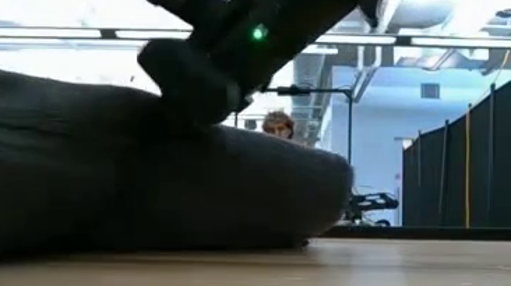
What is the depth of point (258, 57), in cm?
32.7
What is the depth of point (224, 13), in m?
0.318
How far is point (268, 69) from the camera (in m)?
0.337
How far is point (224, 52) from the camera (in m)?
0.325
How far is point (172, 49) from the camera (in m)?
0.262
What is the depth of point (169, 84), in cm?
26.7
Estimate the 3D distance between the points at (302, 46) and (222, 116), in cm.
9.9
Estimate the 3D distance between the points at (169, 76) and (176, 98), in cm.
1.3
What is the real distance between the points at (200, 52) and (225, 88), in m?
0.030
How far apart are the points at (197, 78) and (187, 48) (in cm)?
1.9
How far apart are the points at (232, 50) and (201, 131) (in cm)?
7.8
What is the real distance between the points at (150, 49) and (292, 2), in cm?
10.6
